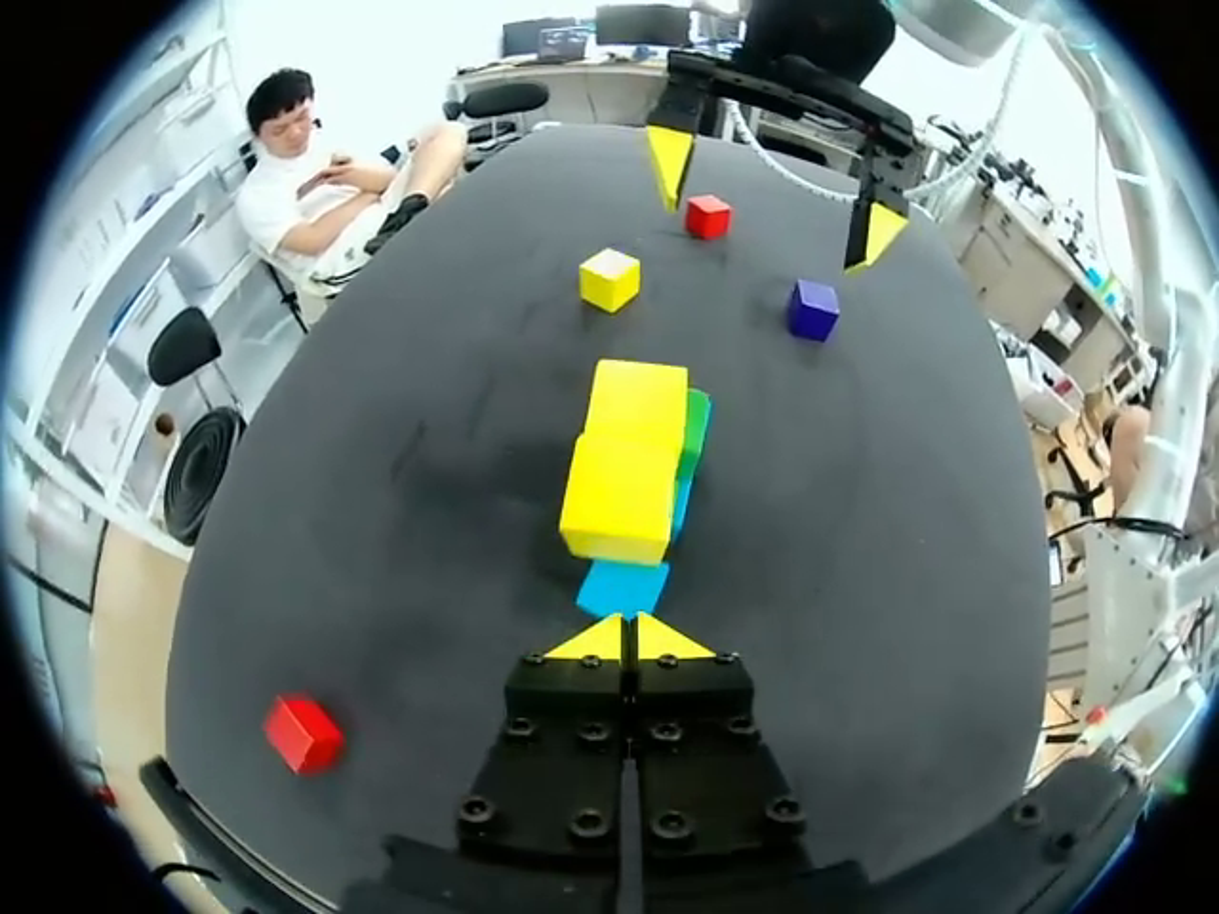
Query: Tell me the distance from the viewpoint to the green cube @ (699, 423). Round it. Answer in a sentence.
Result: The green cube @ (699, 423) sits about 16 centimeters away.
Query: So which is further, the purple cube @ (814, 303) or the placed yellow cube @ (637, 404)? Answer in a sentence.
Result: I think the purple cube.
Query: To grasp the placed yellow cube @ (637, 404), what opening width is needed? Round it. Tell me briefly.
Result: Maybe 3 centimeters.
